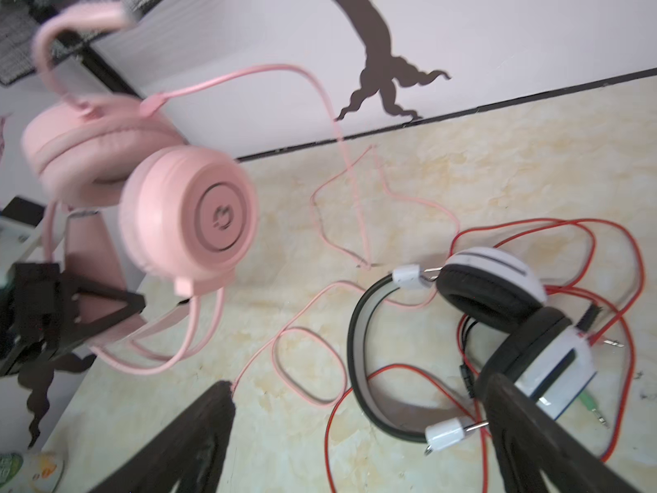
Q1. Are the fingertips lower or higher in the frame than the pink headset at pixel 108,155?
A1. The fingertips are lower in the frame.

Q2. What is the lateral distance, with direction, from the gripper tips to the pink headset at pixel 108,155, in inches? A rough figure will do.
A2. 7 inches to the left.

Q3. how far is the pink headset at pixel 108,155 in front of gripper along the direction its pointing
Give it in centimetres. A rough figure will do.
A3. That'd be 14 centimetres.

